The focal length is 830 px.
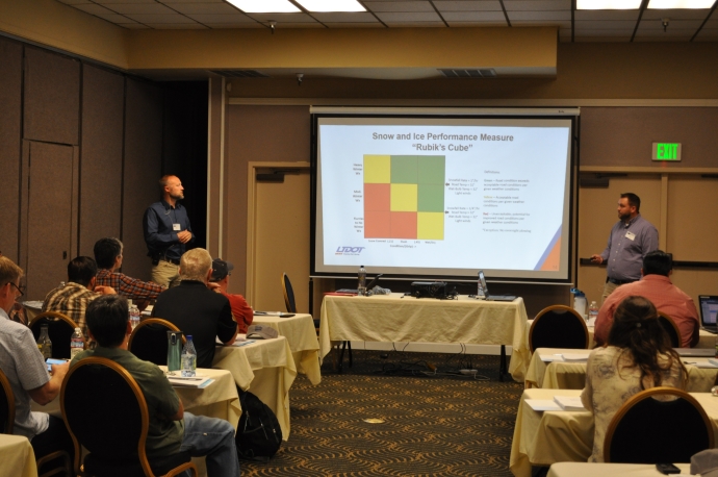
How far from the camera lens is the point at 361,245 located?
903 centimetres

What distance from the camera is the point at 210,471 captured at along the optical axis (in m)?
3.69

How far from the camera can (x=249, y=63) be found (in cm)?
870

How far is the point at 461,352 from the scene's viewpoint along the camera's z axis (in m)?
9.00

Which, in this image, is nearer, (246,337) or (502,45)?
(246,337)

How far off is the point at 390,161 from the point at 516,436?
536 centimetres

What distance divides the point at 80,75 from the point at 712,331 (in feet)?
20.1

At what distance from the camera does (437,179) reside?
8.88m

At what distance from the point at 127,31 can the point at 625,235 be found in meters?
5.51

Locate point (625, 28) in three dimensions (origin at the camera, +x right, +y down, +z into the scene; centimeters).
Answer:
(263, -207, 821)

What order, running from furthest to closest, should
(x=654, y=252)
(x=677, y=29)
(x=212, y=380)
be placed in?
1. (x=677, y=29)
2. (x=654, y=252)
3. (x=212, y=380)

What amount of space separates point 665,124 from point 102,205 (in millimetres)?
5931

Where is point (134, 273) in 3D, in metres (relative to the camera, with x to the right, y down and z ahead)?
(-2.48, 0.39, 9.22)

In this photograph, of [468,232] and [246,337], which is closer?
[246,337]

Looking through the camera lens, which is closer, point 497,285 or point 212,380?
point 212,380

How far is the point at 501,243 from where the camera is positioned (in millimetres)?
8828

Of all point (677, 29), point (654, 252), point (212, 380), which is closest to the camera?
point (212, 380)

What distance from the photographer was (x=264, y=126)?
9477 millimetres

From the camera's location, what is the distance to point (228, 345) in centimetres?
477

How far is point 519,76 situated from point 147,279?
471cm

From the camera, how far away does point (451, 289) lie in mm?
8094

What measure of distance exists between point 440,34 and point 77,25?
139 inches

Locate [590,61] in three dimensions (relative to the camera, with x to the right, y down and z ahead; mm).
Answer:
(2474, -1885, 8898)
